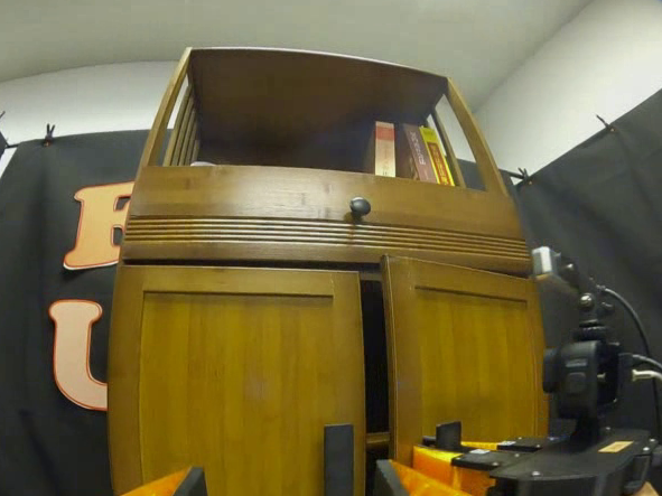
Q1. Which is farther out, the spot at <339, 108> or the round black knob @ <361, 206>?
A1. the spot at <339, 108>

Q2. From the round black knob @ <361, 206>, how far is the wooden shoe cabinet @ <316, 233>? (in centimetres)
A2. about 7 centimetres

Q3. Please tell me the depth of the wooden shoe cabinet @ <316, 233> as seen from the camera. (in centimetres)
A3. about 43 centimetres

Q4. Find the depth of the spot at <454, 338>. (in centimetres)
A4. about 39 centimetres

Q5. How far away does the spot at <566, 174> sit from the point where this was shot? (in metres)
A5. about 1.20 metres

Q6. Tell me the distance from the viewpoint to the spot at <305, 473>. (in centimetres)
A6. about 30 centimetres

